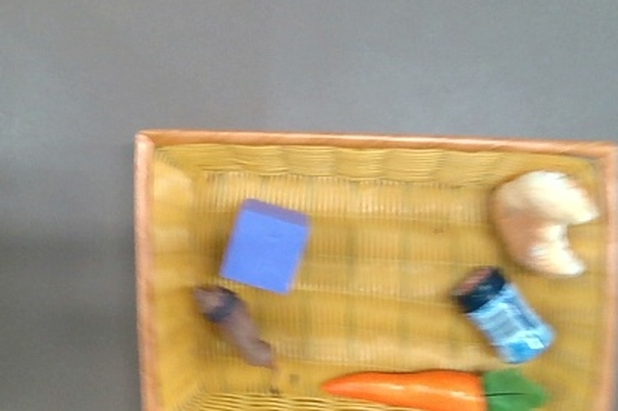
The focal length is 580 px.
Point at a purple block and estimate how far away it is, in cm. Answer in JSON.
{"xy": [269, 235], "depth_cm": 48.0}
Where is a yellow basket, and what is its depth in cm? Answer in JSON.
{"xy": [394, 205], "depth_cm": 52.8}
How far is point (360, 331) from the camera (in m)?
0.545
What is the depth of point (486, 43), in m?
0.510
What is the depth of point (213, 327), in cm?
54.9
